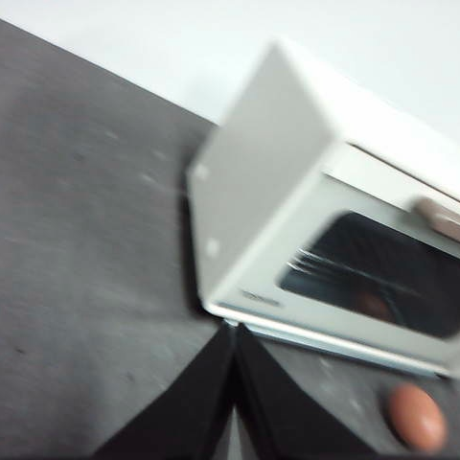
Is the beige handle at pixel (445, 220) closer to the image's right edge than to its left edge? yes
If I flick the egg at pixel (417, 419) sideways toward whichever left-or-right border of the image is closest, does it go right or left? right
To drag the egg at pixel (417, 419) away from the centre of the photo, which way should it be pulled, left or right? right
